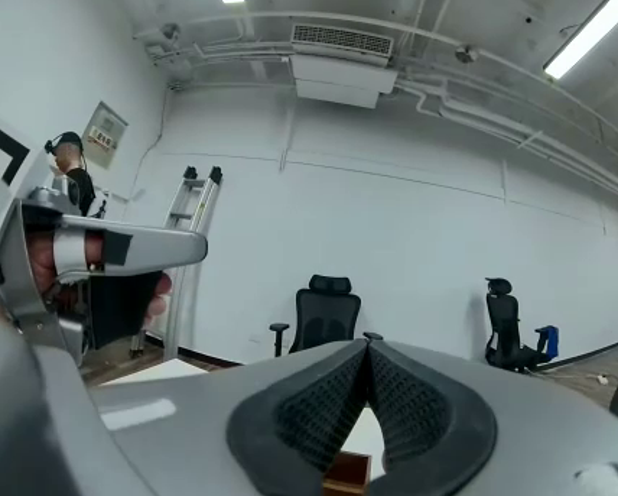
true distance pixel (189, 191) to pixel (303, 340) ... 4.25 metres
pixel (354, 198) to pixel (487, 328) dist ... 4.38 metres
camera-to-pixel (354, 198) distance ... 4.65 metres
